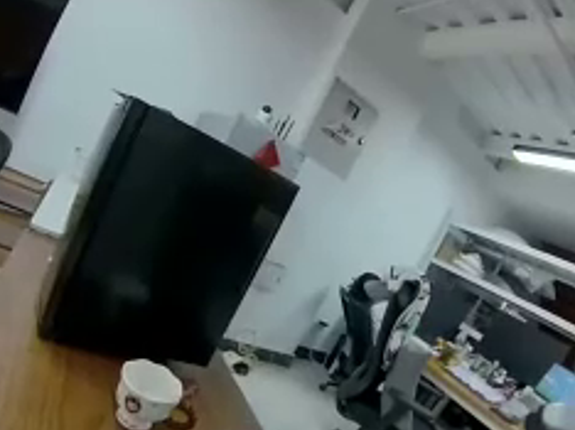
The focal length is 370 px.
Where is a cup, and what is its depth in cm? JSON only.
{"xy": [151, 399], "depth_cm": 53.5}
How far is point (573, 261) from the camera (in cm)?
379.0
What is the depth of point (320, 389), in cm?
288.2
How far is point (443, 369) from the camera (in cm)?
215.0
